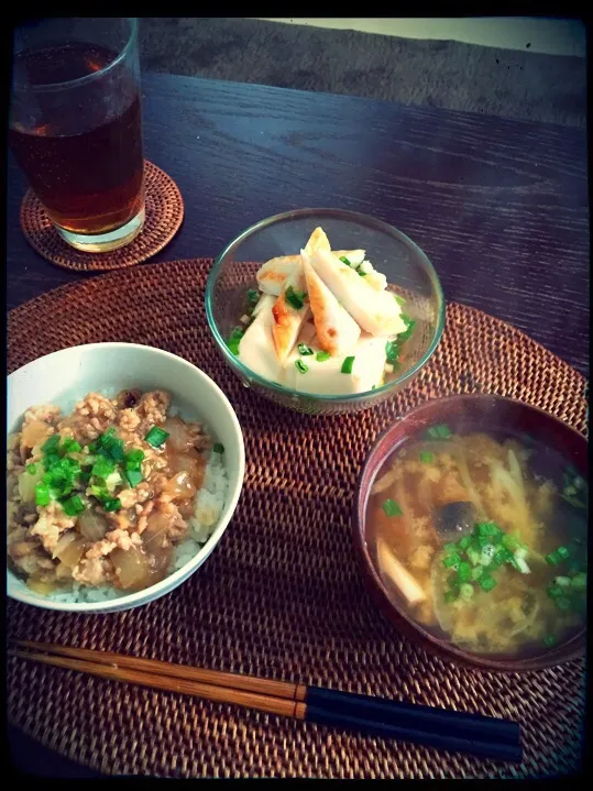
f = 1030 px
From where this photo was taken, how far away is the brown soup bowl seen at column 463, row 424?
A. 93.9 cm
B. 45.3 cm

B

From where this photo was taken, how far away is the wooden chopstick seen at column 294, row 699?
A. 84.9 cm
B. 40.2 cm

B

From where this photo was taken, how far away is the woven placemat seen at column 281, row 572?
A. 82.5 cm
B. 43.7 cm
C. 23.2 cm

B

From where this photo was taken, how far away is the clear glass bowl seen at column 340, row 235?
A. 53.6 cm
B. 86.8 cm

A

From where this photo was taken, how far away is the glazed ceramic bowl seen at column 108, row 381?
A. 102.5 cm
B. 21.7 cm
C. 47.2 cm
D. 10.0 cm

C

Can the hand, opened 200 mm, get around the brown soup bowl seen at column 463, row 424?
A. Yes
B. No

A

